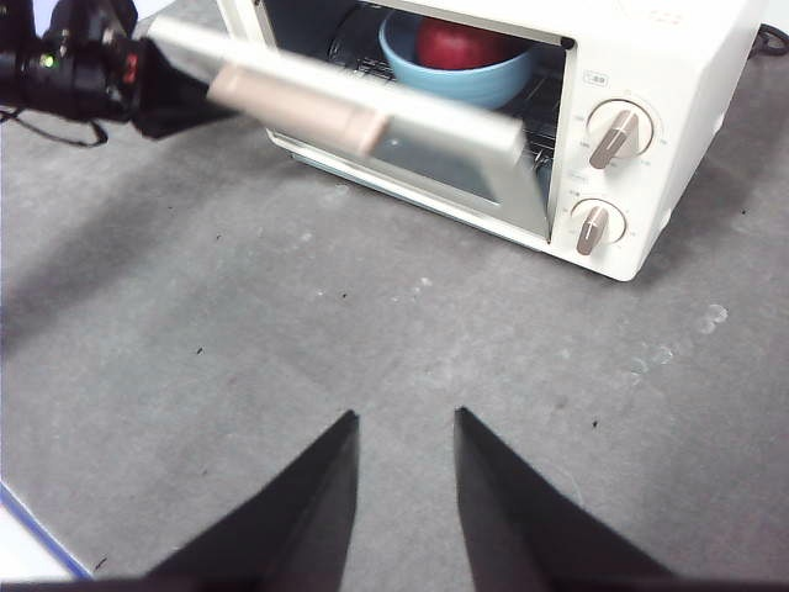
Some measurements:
**How far would the fingers have to move in a straight line to touch the red apple near (462, 45)?**
32.5 centimeters.

**Along the direction of approach, how far does the blue bowl near (460, 77) lie ahead of the tips?**
29.6 centimeters.

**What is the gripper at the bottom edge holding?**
Nothing

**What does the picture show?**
A white toaster oven with its door partly open and a blue bowl holding a round red object inside sits on a gray surface, with a black robot gripper at the upper left and open gripper fingers at the bottom.

**Please say whether the blue bowl near (460, 77) lies to the right of the robot's hand. Answer yes or no.**
Yes.

